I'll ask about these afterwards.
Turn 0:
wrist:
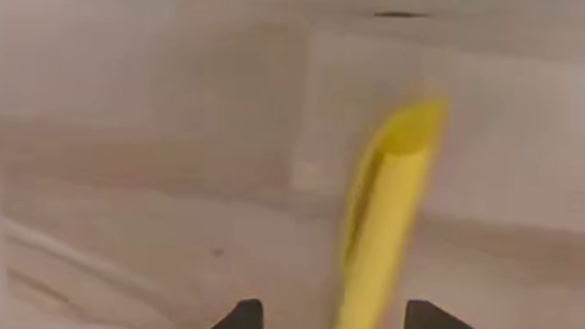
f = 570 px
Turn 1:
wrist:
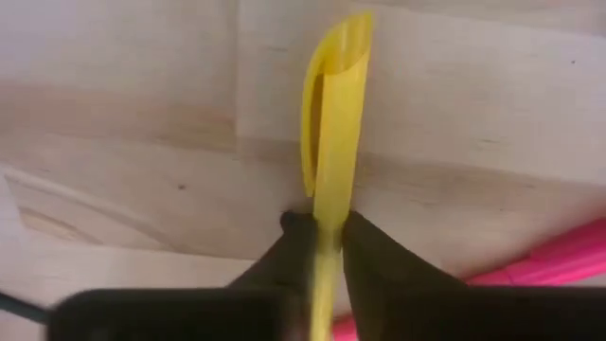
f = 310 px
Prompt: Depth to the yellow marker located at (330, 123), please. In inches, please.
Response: 3.4 inches

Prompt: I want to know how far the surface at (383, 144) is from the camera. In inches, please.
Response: 3.6 inches

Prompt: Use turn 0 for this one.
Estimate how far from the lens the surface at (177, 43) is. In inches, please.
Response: 5.5 inches

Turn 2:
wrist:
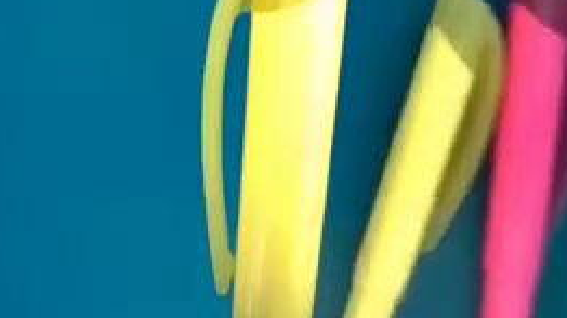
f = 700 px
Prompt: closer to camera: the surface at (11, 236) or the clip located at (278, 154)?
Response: The clip located at (278, 154)

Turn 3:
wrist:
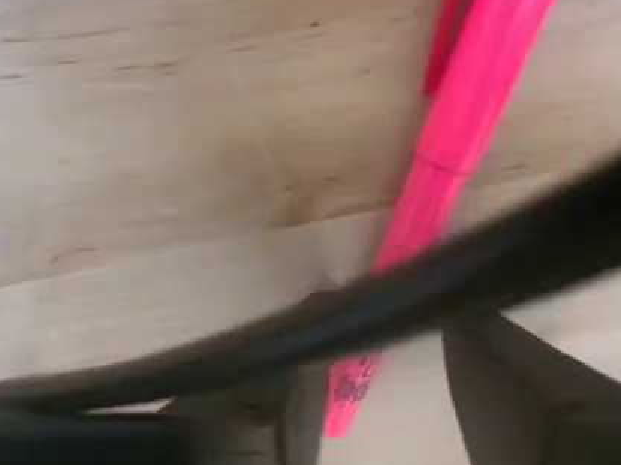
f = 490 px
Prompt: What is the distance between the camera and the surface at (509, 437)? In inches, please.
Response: 2.9 inches

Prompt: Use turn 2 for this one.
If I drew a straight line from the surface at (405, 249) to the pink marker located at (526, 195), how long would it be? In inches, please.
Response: 1.0 inches

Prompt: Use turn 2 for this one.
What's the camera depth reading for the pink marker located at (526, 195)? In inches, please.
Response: 5.8 inches

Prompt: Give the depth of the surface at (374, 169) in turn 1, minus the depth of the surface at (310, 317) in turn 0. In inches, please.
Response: -2.6 inches

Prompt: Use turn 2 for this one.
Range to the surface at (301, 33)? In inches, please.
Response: 3.4 inches

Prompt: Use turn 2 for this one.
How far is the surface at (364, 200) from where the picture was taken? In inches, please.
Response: 6.2 inches

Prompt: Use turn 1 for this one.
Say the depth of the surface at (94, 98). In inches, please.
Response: 3.4 inches

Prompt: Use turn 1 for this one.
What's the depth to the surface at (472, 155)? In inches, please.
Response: 3.6 inches

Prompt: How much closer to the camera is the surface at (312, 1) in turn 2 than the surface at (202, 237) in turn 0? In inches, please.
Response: 2.8 inches

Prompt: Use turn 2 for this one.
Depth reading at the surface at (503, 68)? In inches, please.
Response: 5.7 inches

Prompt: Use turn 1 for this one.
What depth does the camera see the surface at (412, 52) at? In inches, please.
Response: 3.1 inches

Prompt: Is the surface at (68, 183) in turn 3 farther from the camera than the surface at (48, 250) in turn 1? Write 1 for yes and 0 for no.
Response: 0

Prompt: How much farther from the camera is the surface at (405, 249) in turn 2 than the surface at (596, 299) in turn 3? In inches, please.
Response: 1.8 inches

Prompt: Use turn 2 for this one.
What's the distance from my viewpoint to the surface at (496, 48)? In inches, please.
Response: 5.6 inches

